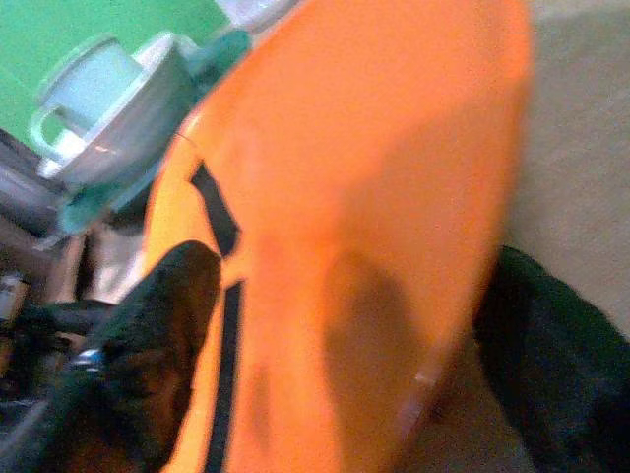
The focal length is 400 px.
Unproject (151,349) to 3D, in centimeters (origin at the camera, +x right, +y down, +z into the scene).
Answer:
(-2.6, 1.9, 6.4)

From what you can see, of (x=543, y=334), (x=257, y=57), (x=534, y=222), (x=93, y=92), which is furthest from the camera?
(x=93, y=92)

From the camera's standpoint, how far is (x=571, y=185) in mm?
109

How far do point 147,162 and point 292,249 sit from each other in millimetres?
210

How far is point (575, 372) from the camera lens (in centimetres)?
6.1

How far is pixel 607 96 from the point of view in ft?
0.39

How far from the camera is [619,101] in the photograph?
0.375ft

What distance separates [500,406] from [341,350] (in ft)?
0.15

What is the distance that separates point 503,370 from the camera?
7.5 cm

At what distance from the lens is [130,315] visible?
6.6cm

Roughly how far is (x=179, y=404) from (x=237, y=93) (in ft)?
0.57

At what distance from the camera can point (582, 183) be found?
0.352ft

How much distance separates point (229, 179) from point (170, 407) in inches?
5.91

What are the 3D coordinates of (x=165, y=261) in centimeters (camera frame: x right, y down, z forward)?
(-3.1, 0.6, 8.3)

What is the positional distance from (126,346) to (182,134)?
0.20 meters

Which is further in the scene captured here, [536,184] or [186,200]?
[186,200]

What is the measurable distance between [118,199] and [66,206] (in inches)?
4.97

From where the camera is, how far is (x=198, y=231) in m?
0.21

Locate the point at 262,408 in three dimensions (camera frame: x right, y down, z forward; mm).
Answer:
(-15, 54, 122)

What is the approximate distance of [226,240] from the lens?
183 mm

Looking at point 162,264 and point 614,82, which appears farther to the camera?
point 614,82

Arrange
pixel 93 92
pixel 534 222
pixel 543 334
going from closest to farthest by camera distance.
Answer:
pixel 543 334
pixel 534 222
pixel 93 92
